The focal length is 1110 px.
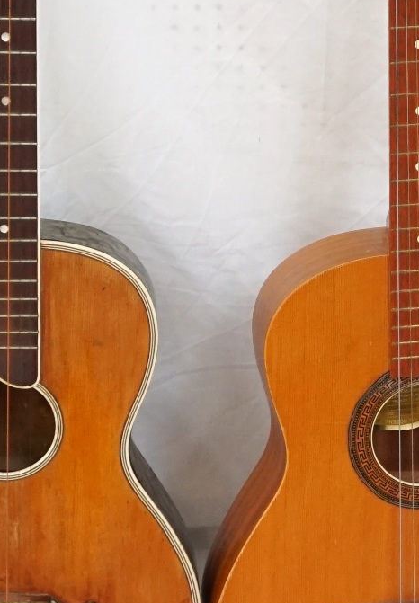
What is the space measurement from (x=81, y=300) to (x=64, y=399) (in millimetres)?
122

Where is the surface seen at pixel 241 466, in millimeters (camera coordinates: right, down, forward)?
(49, 252, 1728)

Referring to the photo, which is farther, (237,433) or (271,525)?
(237,433)

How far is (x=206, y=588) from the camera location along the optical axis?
4.92 ft

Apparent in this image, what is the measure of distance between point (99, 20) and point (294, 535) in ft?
2.34

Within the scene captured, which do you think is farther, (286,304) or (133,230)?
(133,230)

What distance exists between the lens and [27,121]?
1307 mm

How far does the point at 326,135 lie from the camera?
5.10 ft

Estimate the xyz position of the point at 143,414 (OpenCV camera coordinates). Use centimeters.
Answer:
(-10, 17, 169)

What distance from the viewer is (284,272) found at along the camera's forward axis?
146cm

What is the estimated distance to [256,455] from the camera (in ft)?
5.67

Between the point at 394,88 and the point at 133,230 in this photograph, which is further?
the point at 133,230

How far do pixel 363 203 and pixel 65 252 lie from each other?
488 millimetres

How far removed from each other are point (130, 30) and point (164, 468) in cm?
66

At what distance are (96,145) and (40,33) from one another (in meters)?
0.17

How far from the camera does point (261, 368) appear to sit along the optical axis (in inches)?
55.6

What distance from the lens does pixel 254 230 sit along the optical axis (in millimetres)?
1603

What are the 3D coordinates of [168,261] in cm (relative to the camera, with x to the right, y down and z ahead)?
(-6, -6, 161)

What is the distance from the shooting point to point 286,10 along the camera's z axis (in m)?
1.49

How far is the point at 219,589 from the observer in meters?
1.41

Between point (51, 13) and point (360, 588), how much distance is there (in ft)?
2.75
